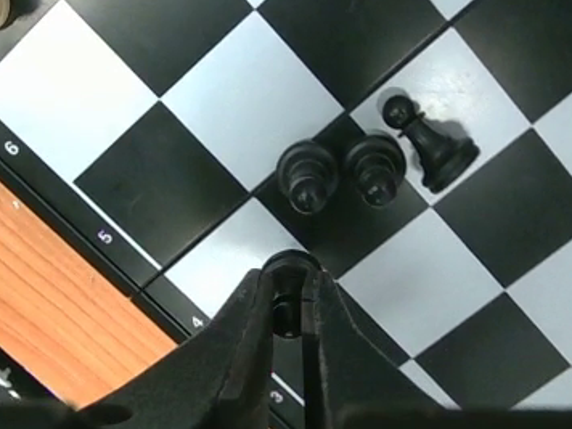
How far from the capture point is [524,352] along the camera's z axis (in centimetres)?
18.7

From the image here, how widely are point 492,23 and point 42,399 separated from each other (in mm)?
172

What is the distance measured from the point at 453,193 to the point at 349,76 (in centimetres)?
4.0

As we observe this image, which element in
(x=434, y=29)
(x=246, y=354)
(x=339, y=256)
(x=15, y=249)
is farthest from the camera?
(x=15, y=249)

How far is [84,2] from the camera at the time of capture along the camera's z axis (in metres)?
0.160

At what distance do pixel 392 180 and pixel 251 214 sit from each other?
41 mm

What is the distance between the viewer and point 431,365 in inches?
7.48

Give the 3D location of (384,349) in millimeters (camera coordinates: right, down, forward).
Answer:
(27, 37, 189)

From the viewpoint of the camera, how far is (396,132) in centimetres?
16.7

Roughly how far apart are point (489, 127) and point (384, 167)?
1.22 inches

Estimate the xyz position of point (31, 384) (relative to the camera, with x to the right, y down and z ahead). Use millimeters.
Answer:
(-78, 52, 218)

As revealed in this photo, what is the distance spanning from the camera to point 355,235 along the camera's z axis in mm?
177

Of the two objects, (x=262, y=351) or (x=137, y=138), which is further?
(x=137, y=138)

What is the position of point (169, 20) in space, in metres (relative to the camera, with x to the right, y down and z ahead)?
(-0.027, -0.045, 0.160)

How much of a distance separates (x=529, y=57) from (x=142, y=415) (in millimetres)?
126

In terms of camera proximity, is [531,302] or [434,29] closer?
[434,29]

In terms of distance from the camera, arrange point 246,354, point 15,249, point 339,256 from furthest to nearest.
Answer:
point 15,249 > point 339,256 > point 246,354

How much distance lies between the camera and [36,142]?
0.172m

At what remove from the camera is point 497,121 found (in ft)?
0.540

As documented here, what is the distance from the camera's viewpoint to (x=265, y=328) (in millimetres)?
109

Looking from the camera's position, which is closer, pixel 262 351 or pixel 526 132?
pixel 262 351

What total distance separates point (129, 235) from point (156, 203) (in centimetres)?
1.2

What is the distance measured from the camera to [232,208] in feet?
0.577
